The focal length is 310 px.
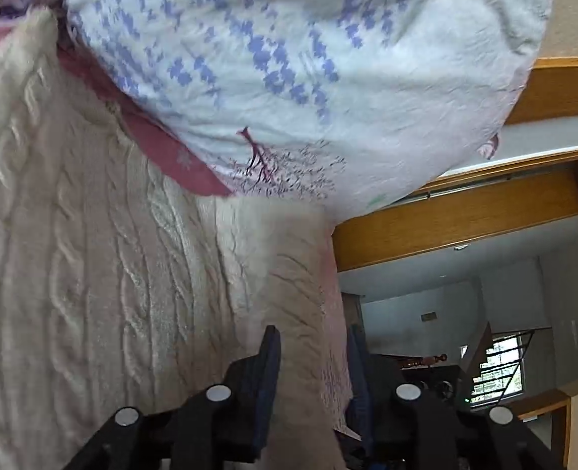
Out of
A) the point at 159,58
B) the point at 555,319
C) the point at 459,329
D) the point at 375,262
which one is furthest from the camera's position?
the point at 459,329

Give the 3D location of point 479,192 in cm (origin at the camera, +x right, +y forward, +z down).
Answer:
(103.4, 146.0, -25.3)

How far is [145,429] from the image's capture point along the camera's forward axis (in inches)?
2.50

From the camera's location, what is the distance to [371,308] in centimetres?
525.9

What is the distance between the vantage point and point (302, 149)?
0.220 m

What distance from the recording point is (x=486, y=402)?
4153mm

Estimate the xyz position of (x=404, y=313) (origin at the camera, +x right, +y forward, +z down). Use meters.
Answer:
(1.996, 4.975, 1.349)

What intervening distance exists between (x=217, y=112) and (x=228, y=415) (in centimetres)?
16.2

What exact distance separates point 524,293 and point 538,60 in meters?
4.897

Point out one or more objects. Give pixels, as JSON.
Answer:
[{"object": "beige cable-knit sweater", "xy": [66, 283]}]

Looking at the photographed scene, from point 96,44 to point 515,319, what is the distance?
5.302 meters

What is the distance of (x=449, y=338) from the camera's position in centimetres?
447.7

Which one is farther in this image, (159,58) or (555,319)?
(555,319)

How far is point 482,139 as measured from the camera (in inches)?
12.42

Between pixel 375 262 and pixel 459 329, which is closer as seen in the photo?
pixel 375 262

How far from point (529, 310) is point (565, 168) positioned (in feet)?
11.670

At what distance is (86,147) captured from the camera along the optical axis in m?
0.136

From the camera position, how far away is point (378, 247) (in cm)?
166.6
